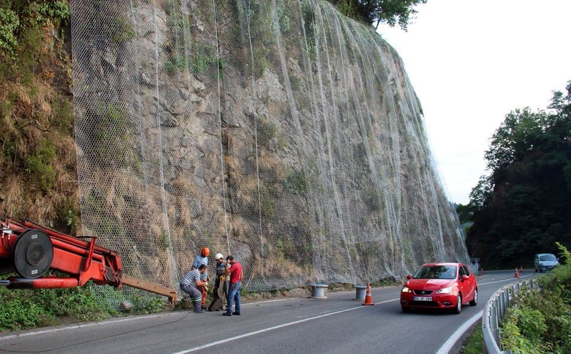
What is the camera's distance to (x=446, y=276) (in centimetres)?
1267

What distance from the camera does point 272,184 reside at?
1739cm

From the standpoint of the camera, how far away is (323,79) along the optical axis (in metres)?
23.3

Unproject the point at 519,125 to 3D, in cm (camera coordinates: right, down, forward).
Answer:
(2811, -619, 5481)

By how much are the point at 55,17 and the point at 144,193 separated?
5.41 meters

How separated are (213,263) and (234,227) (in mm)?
1801

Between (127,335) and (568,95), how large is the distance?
53.3 metres

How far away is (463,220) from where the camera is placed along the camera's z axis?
64688 mm

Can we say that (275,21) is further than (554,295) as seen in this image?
Yes

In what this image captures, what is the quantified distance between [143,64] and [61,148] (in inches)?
162

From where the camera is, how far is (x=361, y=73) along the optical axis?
27.2m

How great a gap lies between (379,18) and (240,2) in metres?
18.8

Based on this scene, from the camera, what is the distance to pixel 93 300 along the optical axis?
33.4ft

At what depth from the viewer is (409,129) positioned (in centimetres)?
3203

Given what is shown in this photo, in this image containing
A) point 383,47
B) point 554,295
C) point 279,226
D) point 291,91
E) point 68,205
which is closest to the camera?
point 68,205

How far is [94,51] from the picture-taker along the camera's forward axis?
13070 mm

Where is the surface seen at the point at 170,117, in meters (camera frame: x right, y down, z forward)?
(-3.80, -1.95, 15.02)

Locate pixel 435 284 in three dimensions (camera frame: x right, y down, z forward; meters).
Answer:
(3.96, 2.85, 12.04)

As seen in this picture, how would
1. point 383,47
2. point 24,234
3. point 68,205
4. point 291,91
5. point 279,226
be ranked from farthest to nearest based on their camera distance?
point 383,47 > point 291,91 > point 279,226 > point 68,205 > point 24,234

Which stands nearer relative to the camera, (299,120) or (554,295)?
(554,295)

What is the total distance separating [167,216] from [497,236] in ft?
155

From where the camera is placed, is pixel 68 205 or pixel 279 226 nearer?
pixel 68 205

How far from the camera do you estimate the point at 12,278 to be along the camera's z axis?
20.2ft
